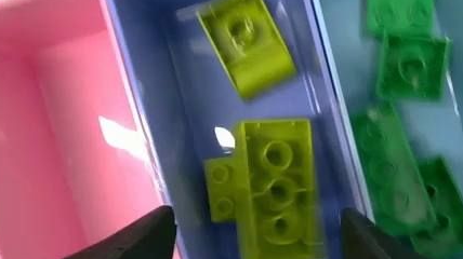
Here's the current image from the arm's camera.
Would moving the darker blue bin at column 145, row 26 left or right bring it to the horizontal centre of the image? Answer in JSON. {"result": "right"}
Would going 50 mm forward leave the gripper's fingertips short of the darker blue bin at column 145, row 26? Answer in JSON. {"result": true}
